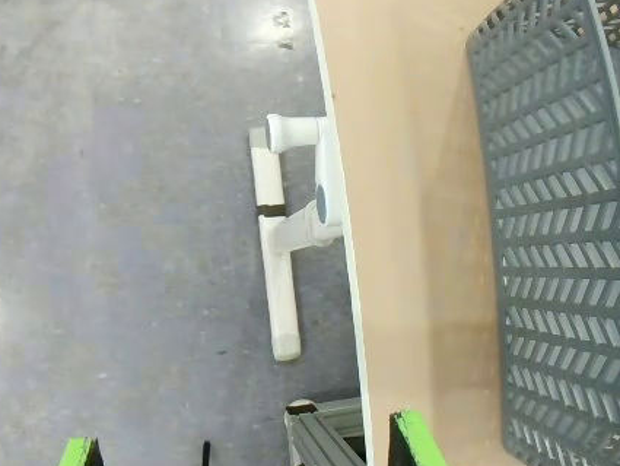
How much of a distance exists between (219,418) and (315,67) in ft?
2.767

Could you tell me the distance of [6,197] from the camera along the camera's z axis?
3.440ft

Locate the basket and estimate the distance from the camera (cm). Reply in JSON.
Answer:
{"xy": [587, 230], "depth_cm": 21.8}

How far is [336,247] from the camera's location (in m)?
1.203

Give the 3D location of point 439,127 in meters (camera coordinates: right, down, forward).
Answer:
(0.079, -0.064, 0.311)

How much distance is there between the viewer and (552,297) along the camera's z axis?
25.1 centimetres

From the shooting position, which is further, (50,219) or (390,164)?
(50,219)

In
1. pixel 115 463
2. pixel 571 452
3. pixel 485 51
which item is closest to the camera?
pixel 571 452

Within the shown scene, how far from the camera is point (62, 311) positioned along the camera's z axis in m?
1.064

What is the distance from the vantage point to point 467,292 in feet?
1.010

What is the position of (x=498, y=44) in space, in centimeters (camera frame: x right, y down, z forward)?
(10.9, -10.9, 27.8)

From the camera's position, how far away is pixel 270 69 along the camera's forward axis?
1195 millimetres

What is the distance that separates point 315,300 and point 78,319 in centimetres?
53.7

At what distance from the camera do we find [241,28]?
1.185 meters

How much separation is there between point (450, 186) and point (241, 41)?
3.280 ft

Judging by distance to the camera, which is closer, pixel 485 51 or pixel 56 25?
pixel 485 51

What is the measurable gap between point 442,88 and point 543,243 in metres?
0.116

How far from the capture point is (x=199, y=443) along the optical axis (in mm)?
1110
